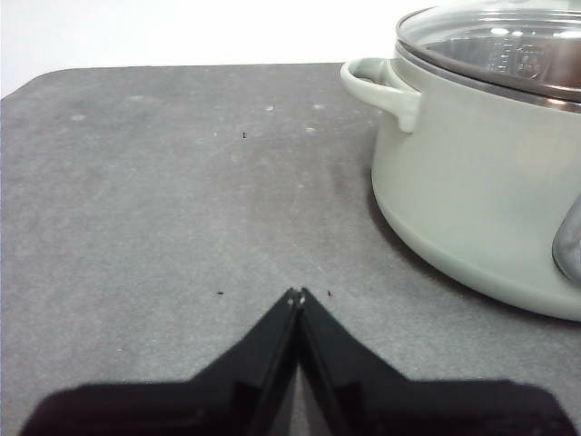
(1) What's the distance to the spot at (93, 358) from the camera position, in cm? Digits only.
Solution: 23.4
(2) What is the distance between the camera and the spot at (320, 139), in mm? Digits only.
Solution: 463
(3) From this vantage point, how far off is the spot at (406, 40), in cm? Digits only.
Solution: 25.4
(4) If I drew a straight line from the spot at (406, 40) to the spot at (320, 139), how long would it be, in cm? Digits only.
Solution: 21.4
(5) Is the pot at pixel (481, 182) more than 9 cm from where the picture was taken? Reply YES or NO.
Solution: YES
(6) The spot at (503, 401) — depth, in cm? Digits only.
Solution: 5.3
